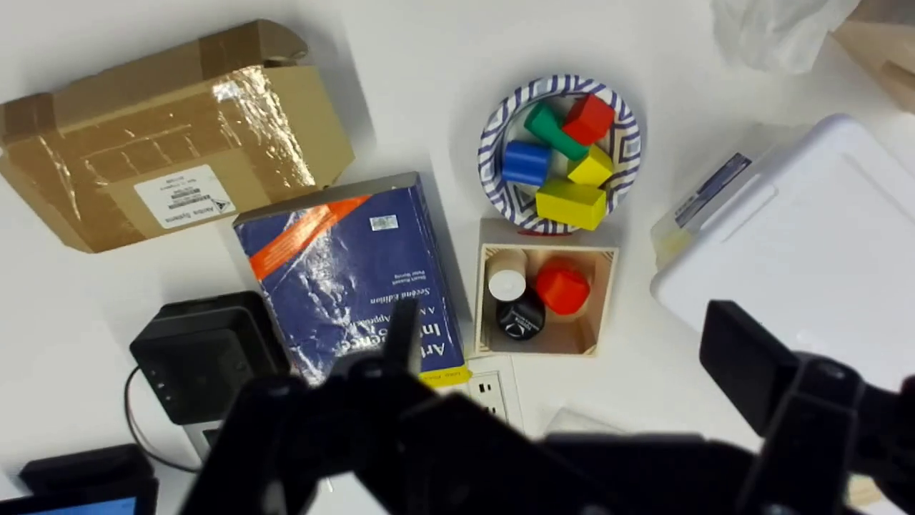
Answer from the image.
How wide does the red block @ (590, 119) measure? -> 0.041 metres.
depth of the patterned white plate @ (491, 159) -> 0.496 metres.
